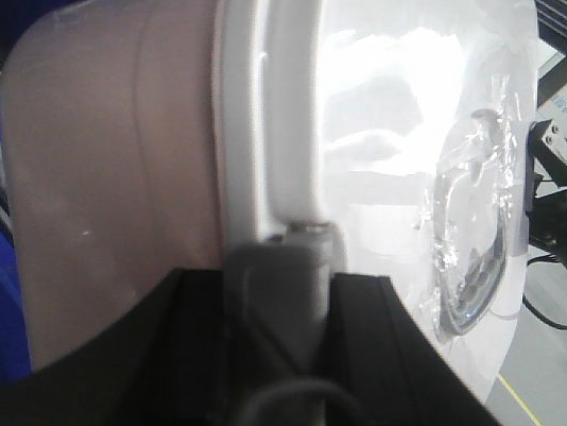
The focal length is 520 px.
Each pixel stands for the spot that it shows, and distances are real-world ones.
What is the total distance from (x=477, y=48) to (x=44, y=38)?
0.14m

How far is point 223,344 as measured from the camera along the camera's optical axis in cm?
8.9

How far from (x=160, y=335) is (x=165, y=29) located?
6.3cm

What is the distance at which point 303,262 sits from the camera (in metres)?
0.10

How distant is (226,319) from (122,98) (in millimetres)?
54

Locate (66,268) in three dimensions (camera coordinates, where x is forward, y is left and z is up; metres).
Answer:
(0.140, 0.058, -0.015)

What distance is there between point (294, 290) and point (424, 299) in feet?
0.29

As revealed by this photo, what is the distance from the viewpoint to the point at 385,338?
0.294ft

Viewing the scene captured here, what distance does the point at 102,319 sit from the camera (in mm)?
137

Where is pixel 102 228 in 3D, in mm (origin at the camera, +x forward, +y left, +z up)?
(131, 45, -4)

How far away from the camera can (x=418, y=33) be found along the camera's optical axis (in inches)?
5.75

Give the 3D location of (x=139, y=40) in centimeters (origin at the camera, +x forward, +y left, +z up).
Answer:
(11.2, 3.1, 3.7)

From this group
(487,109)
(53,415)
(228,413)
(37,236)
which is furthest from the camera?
(487,109)

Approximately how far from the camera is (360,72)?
0.12 metres

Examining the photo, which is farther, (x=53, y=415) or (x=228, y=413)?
(x=228, y=413)

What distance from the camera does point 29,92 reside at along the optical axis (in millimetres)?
130

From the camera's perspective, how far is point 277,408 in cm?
10.6

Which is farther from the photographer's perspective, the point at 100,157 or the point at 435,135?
the point at 435,135

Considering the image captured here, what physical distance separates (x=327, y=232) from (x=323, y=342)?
0.076 feet

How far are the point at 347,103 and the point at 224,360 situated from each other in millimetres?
63

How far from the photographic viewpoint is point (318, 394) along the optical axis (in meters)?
0.10

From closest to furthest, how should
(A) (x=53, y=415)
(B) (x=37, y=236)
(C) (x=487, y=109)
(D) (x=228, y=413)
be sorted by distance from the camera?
1. (A) (x=53, y=415)
2. (D) (x=228, y=413)
3. (B) (x=37, y=236)
4. (C) (x=487, y=109)

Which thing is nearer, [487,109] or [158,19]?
[158,19]
